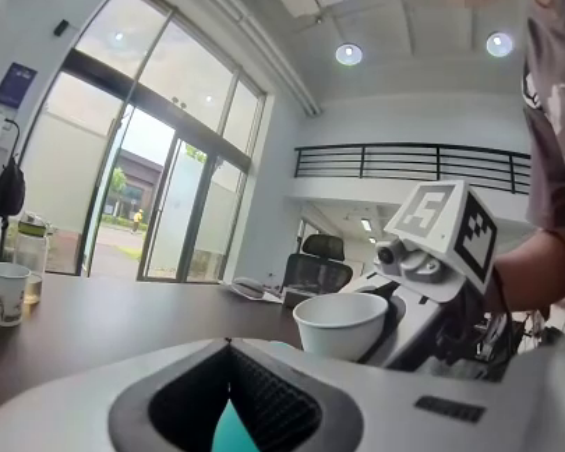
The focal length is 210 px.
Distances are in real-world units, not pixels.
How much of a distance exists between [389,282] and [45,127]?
9.749 ft

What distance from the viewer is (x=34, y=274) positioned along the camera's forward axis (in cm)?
21.0

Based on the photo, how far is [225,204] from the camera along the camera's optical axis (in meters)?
3.723

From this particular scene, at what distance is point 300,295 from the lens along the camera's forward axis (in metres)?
0.893

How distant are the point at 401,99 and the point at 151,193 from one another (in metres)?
5.295

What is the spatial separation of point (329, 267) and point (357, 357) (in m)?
1.489

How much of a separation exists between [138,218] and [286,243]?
3.483 metres

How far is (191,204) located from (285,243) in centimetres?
262.4

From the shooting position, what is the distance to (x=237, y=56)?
3.344m

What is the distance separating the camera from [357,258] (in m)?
7.175

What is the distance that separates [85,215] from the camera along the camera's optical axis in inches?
68.98

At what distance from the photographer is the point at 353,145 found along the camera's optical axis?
4479mm

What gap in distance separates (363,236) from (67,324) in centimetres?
744.3

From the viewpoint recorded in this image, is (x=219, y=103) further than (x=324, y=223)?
No

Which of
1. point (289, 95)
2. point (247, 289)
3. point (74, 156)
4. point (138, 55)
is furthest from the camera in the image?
point (289, 95)

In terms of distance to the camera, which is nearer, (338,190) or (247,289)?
(247,289)

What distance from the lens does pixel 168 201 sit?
2.698 metres

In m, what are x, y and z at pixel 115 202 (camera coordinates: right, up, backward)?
(-2.050, 0.312, -2.070)

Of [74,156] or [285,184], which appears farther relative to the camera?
[285,184]

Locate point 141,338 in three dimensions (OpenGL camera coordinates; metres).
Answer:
(-0.242, -0.207, -0.292)

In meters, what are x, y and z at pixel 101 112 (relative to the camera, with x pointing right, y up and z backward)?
(-2.078, 1.441, -1.744)

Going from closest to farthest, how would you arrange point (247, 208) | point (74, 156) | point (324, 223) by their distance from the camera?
point (74, 156), point (247, 208), point (324, 223)

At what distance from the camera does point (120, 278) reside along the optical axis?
219.3 cm
